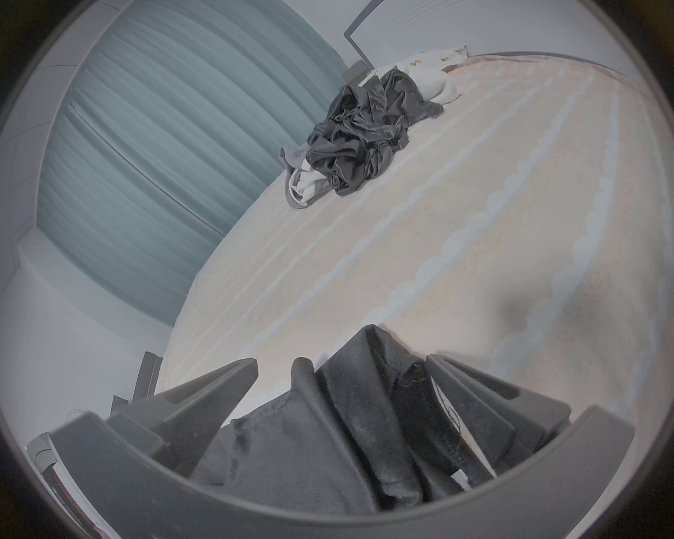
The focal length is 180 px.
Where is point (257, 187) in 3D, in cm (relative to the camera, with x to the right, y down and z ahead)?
(-63.4, -65.6, 130.0)

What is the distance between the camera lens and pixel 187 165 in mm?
999

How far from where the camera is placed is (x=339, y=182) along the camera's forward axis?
0.849 feet

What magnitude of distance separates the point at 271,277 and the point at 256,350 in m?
0.119

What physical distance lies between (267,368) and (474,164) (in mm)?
310

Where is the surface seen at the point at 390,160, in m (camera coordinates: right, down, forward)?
(0.082, -0.168, 0.250)

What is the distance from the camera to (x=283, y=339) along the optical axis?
18.6 cm

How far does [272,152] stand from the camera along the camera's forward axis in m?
1.176

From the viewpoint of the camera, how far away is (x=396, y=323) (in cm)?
12.2

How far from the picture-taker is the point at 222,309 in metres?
0.377

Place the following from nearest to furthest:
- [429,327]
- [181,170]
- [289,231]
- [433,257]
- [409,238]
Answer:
[429,327], [433,257], [409,238], [289,231], [181,170]

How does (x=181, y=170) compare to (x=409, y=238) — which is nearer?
(x=409, y=238)

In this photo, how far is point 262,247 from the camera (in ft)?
1.332

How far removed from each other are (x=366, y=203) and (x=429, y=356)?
192 mm

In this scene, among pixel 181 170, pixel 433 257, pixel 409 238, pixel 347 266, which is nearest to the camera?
pixel 433 257

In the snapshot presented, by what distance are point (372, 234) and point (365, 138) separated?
0.179m

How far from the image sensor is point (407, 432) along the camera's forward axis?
0.073 metres

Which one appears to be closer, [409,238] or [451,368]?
[451,368]

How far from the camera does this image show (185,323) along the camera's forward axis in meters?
0.668

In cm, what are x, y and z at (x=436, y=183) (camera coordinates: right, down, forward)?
(10.4, -9.0, 16.6)

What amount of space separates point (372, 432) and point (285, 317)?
6.00 inches

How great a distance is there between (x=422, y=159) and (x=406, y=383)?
0.820 ft

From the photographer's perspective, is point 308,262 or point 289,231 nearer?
point 308,262
